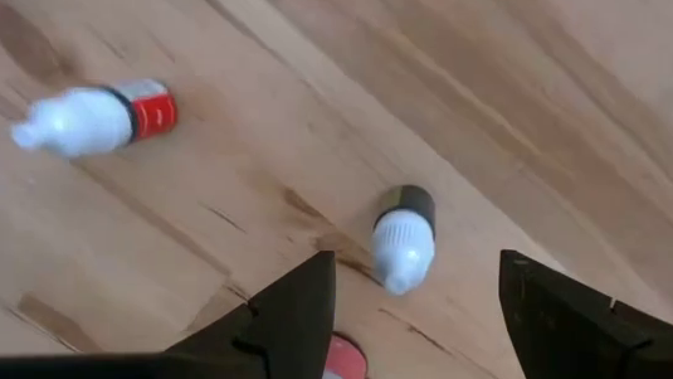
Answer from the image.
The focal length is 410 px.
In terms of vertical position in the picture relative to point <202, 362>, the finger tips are further up.
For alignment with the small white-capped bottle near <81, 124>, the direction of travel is left.
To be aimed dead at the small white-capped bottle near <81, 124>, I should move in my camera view up.
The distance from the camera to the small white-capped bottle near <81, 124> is 10 centimeters.
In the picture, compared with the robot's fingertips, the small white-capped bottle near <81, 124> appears higher.
